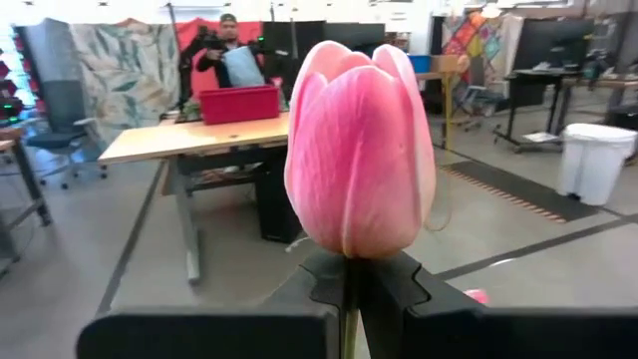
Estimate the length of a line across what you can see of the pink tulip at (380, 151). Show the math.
Real size ≈ 3.8 cm
Edge pixels: (288, 145), (432, 155)
Apparent size = √((432 - 288)² + (155 - 145)²) = 144 px
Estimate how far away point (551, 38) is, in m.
3.583
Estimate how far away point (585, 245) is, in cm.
214.0
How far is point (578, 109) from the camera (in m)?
4.347
